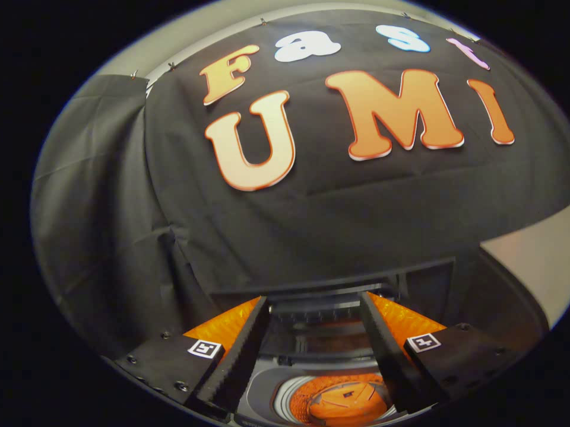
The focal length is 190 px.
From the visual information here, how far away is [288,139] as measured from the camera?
1.772 ft

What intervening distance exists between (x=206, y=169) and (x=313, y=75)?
1.718 ft

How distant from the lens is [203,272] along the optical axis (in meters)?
0.719

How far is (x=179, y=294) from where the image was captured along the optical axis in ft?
2.049

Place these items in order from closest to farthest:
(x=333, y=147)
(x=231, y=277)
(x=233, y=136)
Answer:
(x=333, y=147)
(x=233, y=136)
(x=231, y=277)

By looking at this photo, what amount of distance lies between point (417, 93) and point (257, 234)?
2.501 ft

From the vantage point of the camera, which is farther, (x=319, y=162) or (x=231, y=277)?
(x=231, y=277)

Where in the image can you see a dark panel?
[426,281]

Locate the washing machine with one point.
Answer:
(259, 388)

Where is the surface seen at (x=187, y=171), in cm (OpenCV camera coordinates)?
(-38.7, -18.9, 68.6)

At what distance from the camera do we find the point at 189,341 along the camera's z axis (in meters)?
0.068

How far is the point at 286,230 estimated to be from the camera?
0.639 metres

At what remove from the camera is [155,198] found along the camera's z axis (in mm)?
644

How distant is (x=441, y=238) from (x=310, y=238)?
440mm

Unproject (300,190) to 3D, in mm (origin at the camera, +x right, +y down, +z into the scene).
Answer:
(44, -79, 581)

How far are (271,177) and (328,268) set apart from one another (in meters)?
0.401

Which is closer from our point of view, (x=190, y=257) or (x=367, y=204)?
(x=367, y=204)

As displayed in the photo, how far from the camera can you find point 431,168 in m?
0.430

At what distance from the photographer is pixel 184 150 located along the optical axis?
667mm
